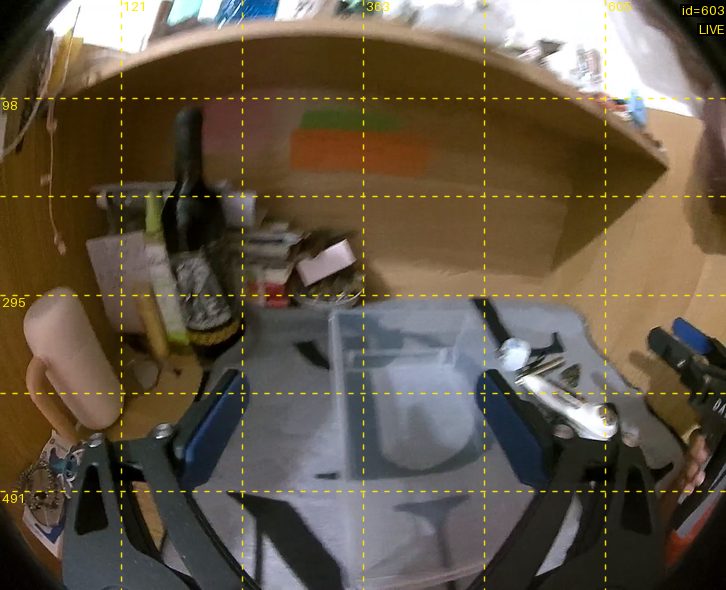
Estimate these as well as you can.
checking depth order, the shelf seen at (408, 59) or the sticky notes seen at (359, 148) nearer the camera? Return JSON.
{"value": "shelf"}

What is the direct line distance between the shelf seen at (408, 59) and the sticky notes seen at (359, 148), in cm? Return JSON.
{"value_cm": 19.6}

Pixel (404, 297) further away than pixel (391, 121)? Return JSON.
{"value": true}

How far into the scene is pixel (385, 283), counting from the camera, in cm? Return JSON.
{"value_cm": 48.0}

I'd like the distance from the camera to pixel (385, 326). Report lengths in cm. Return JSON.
{"value_cm": 30.2}

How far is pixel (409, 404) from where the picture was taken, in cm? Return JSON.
{"value_cm": 28.1}

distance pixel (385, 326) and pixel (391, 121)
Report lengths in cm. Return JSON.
{"value_cm": 28.6}

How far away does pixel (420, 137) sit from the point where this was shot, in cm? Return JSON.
{"value_cm": 36.0}

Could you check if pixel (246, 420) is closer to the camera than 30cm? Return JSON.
{"value": true}

